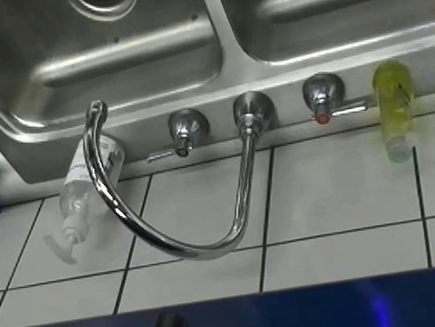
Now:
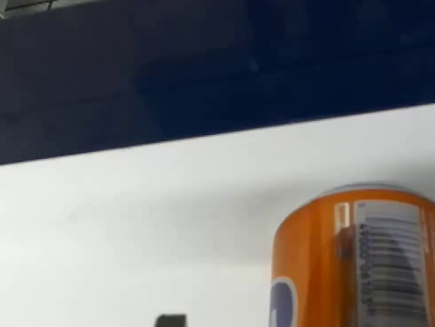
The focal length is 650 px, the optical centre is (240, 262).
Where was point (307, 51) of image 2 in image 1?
out of view
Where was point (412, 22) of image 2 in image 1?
out of view
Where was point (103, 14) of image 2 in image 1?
[290, 303]
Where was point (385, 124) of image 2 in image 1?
out of view
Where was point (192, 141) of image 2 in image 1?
out of view
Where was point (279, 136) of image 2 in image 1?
out of view
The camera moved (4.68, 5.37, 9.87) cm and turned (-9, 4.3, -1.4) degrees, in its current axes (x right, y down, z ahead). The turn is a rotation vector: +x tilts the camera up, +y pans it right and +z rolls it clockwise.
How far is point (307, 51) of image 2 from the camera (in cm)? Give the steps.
In image 1: out of view, so can't triangulate
Depth ≈ 18.2 cm
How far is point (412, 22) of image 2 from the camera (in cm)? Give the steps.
In image 1: out of view, so can't triangulate
Depth ≈ 17.8 cm
